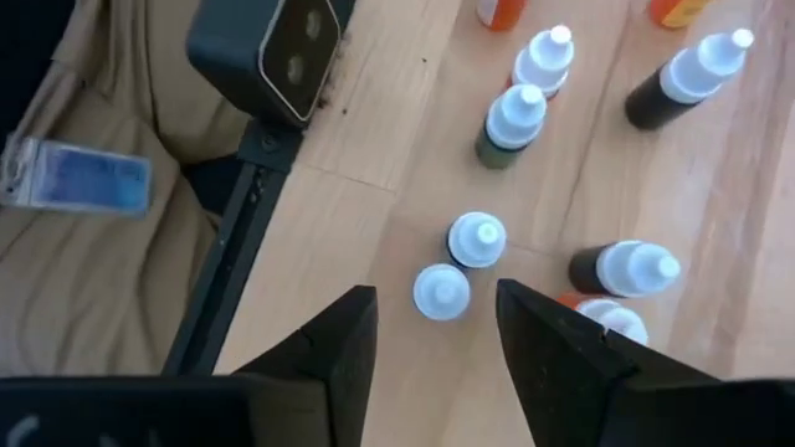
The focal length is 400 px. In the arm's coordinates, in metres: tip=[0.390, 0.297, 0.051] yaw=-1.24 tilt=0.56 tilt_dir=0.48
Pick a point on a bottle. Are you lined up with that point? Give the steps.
Bottle: at (442, 289)
Where the gripper would land: (438, 295)
Offset right in the image ≈ 0.002 m
Offset up in the image ≈ 0.002 m
Image right, in the arm's axes = (cos(yaw), sin(yaw)) = (cos(-1.24), sin(-1.24)) = (0.325, -0.946)
Image up, in the arm's axes = (-sin(yaw), cos(yaw)) = (0.946, 0.325)
Move = offset right × image right + offset up × image up = 0.002 × (0.325, -0.946) + 0.002 × (0.946, 0.325) = (0.003, -0.001) m
New position = tip + move = (0.390, 0.297) + (0.003, -0.001) = (0.393, 0.296) m
Length of the move = √(0.003² + (-0.001)²) = 0.003 m
Lined up (within 0.02 m)? 0.003 < 0.02, so yes
